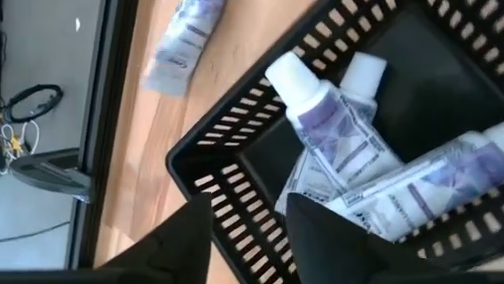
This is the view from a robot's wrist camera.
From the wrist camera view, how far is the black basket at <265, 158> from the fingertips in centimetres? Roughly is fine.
10
